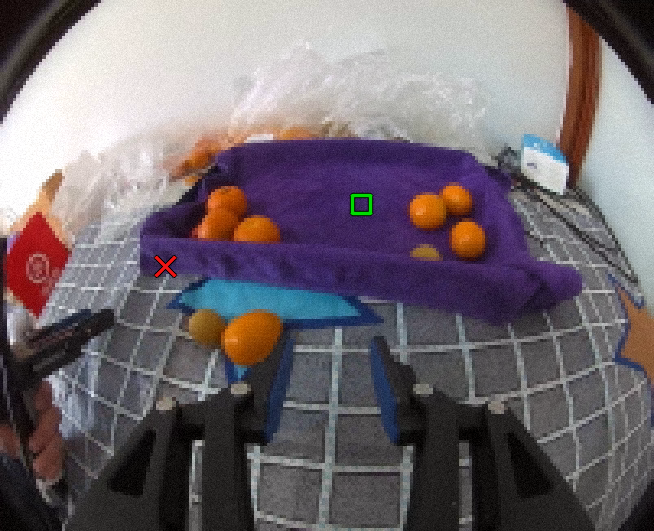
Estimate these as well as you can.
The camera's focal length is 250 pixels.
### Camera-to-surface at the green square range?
roughly 24.3 cm

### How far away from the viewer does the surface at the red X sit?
roughly 20.5 cm

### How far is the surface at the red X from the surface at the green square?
roughly 20.4 cm

